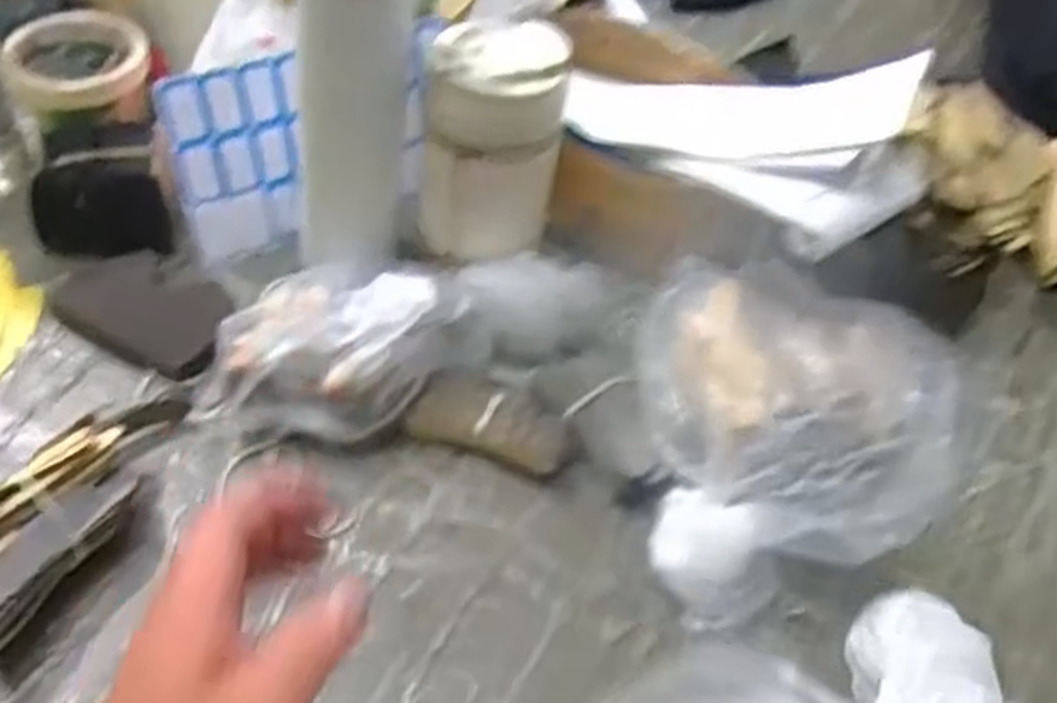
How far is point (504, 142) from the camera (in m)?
0.597
